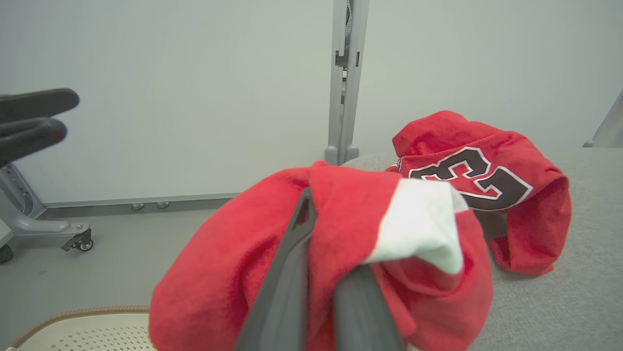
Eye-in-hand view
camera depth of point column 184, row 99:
23.6 in
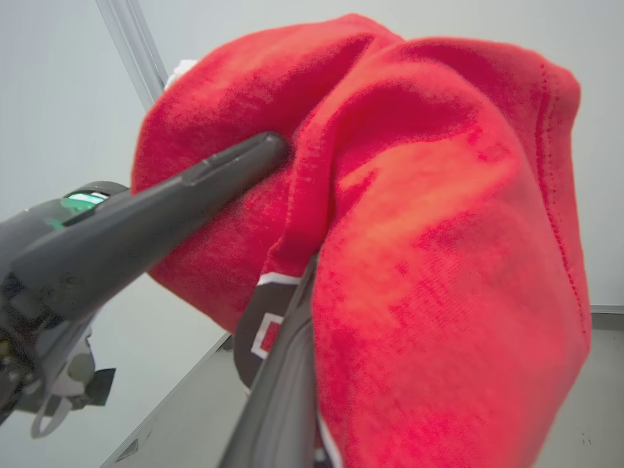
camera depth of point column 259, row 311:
3.5 in
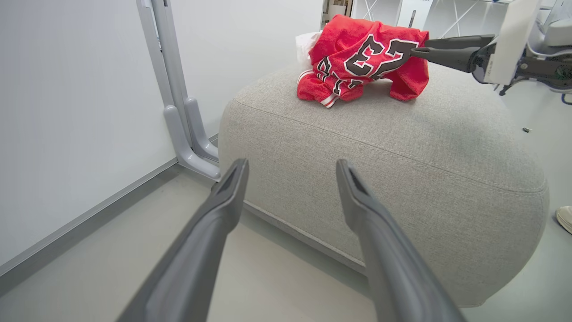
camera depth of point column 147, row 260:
17.9 in
